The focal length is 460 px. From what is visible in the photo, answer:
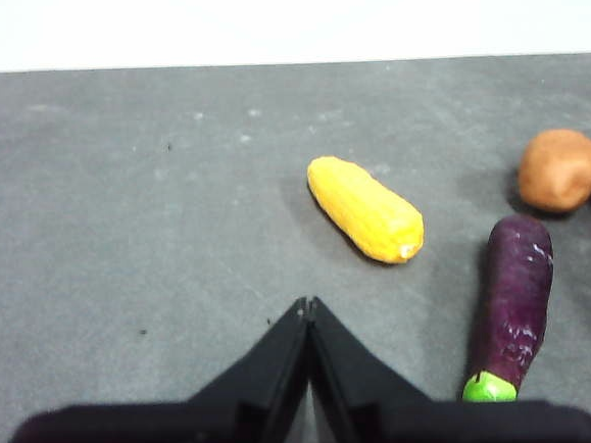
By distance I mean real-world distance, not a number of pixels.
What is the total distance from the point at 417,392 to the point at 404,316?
20.5cm

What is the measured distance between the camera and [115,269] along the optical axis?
0.313m

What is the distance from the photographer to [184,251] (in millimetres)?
330

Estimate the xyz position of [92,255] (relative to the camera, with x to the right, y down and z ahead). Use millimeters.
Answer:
(-140, 24, 325)

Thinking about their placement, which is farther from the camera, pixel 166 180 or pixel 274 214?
pixel 166 180

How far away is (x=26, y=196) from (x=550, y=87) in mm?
644

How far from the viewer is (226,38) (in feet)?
2.216

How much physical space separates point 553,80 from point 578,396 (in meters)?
0.561

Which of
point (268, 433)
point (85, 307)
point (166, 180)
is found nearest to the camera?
point (268, 433)

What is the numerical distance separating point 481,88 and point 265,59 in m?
0.313

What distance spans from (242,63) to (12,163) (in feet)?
1.214

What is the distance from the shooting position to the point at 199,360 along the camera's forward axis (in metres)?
0.252

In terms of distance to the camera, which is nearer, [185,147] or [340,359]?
[340,359]

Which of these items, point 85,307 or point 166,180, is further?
point 166,180

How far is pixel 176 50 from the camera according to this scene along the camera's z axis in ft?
2.209

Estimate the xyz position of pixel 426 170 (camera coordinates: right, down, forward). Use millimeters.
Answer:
(123, -48, 434)

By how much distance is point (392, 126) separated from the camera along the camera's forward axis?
520 mm

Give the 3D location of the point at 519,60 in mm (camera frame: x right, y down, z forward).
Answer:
(356, -256, 731)

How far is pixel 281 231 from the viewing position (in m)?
0.352

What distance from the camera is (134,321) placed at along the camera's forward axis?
27.6 cm

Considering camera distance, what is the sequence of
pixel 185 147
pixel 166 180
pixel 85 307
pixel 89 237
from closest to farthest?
pixel 85 307 → pixel 89 237 → pixel 166 180 → pixel 185 147

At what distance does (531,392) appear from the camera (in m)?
0.238

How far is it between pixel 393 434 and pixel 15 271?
0.324 meters
